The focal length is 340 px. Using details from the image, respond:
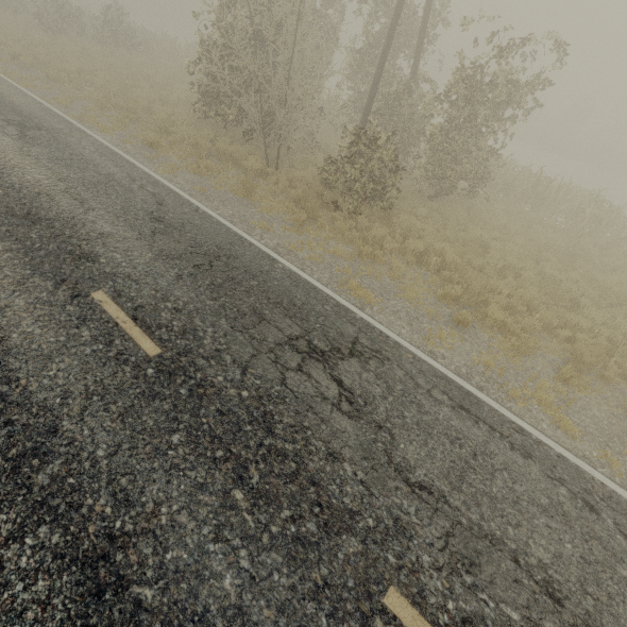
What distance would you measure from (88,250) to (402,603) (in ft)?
23.9

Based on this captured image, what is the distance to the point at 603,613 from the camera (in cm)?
360

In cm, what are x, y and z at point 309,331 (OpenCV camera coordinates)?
(-6, 32, 616)

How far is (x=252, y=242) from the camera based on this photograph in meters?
8.23

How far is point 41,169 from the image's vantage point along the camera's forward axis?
338 inches

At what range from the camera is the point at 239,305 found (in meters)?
6.26

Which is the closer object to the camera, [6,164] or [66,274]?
[66,274]

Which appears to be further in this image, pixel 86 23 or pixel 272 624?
pixel 86 23

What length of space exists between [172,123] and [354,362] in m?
12.8

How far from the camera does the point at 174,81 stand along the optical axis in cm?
2033

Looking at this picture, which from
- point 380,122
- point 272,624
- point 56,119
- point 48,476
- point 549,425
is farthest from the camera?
point 380,122

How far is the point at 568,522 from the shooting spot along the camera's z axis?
436 centimetres

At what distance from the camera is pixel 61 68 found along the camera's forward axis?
1650 centimetres

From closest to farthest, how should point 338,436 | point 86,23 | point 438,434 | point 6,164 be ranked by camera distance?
point 338,436, point 438,434, point 6,164, point 86,23

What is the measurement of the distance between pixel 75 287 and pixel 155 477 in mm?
3678

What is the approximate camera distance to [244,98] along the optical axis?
12.0 meters

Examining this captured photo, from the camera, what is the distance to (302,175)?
41.0ft

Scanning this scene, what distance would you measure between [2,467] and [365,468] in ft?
13.0

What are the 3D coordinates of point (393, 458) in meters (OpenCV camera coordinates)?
(1.08, 1.94, 4.52)

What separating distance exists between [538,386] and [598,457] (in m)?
1.45

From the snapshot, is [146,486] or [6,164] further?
[6,164]

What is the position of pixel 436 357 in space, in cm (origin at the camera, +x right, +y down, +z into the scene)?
(242, 87, 662)
